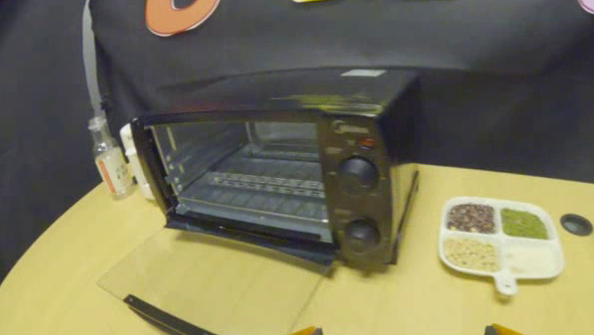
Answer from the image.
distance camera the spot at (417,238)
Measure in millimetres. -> 376 millimetres
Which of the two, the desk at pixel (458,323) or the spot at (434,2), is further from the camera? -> the spot at (434,2)
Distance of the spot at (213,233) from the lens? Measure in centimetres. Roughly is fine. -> 42 centimetres
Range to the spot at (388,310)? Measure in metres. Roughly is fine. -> 0.28 metres
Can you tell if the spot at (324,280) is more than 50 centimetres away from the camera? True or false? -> false
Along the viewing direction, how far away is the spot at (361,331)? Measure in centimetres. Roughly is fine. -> 26 centimetres
